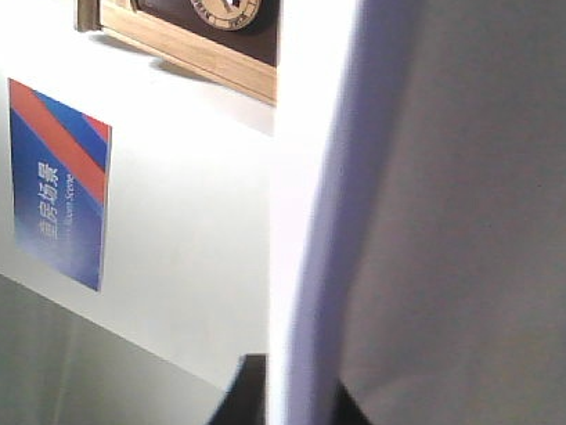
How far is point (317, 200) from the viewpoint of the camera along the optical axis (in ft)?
0.32

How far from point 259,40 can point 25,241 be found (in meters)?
1.00

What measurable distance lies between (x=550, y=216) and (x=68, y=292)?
1.86 m

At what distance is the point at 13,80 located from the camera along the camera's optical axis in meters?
1.64

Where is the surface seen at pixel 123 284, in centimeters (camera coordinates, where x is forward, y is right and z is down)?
(186.1, -43.4, 19.7)

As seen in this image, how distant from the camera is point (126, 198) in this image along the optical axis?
168.5 centimetres

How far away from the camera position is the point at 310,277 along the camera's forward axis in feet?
0.31

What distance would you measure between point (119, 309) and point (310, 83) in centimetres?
183.0

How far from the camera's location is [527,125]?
1.030 feet

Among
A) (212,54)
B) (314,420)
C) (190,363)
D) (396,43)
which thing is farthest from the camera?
(190,363)

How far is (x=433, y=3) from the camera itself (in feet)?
0.90

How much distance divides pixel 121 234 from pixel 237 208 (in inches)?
14.85

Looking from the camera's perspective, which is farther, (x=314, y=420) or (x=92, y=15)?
(x=92, y=15)

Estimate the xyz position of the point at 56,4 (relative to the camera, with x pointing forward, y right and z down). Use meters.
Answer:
(1.513, -0.495, -0.454)

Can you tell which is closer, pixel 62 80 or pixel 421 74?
pixel 421 74

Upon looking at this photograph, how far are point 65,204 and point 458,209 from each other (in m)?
1.60

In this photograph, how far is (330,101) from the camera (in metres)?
0.10

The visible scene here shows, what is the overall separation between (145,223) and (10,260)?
22.03 inches

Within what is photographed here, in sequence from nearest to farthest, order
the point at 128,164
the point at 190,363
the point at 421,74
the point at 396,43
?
the point at 396,43
the point at 421,74
the point at 128,164
the point at 190,363

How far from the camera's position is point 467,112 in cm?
32.4

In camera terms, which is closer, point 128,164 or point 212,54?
point 212,54

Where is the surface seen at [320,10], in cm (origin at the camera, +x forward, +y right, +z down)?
(20.5, 1.1, -6.0)

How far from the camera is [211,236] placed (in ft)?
5.38
